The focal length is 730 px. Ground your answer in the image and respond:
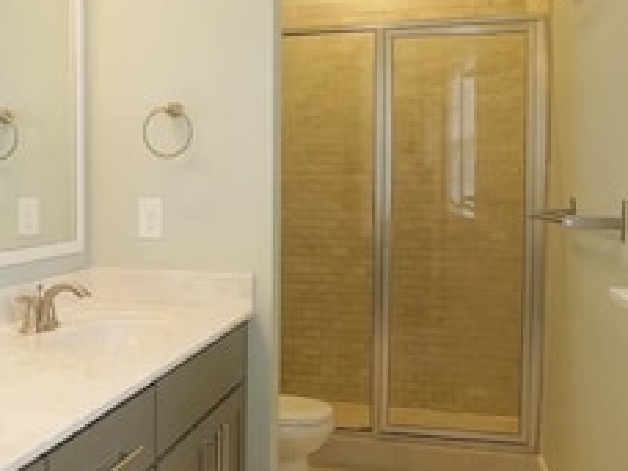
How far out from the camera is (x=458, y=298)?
147 inches

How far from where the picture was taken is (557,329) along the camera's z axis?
10.3 ft

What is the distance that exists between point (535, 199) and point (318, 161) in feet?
3.29

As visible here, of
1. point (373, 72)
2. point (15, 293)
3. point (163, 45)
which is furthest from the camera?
point (373, 72)

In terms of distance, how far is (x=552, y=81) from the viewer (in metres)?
3.41

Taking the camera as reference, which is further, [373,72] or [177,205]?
[373,72]

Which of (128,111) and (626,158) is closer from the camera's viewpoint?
(626,158)

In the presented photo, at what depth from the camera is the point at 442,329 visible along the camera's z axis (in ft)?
12.3

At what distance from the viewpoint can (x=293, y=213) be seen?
12.4 feet

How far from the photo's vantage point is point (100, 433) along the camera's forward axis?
1.20m

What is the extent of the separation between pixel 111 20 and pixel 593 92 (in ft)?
4.77

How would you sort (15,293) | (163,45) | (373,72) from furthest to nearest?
(373,72)
(163,45)
(15,293)

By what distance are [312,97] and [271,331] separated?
69.3 inches

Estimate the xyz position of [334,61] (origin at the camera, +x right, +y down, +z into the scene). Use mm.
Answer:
(75, -877, 3688)

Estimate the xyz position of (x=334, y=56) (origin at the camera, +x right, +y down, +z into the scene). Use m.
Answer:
(0.07, -0.90, 3.68)

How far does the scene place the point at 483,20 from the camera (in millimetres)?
3577

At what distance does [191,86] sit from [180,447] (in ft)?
3.62

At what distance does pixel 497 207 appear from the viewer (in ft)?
11.9

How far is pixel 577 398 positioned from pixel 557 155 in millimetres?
1094

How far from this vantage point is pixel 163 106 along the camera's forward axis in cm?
220

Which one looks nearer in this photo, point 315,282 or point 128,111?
point 128,111

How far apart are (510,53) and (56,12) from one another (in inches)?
89.0

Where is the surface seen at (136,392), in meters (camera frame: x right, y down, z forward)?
(-0.34, 0.29, 1.34)
